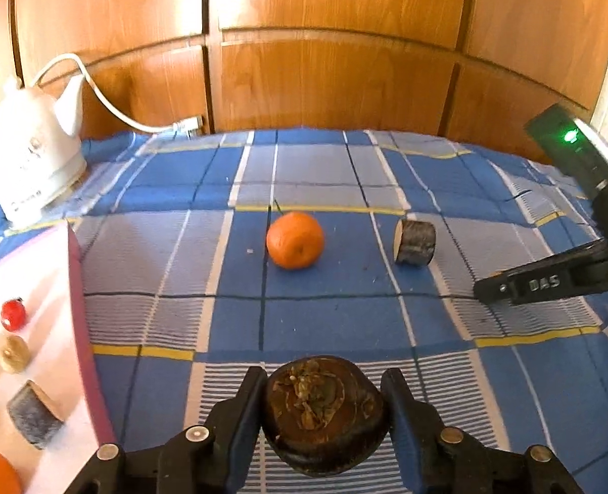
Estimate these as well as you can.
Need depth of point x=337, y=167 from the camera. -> The depth is 14.0in.
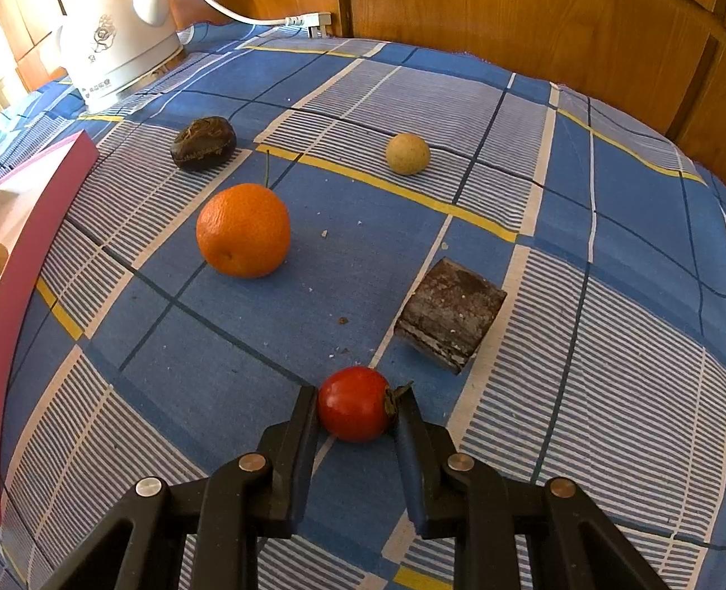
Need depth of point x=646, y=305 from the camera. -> The depth is 5.3in.
